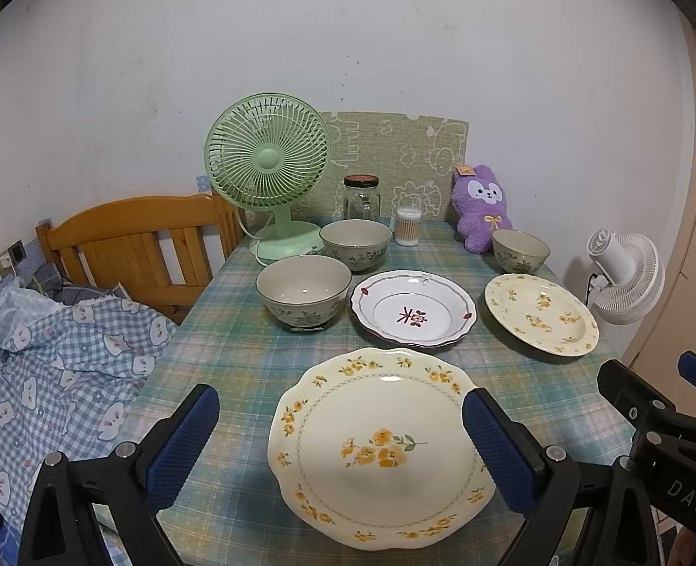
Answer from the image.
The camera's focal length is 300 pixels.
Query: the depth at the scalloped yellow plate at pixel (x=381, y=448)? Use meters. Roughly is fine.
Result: 0.25 meters
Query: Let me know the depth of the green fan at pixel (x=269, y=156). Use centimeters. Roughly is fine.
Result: 44 centimeters
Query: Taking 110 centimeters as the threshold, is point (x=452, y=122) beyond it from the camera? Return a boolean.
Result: false
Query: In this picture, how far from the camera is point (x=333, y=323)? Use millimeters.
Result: 420 millimeters
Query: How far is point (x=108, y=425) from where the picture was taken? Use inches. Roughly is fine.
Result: 15 inches
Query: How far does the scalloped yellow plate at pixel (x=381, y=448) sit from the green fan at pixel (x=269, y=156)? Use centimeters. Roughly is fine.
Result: 43 centimeters
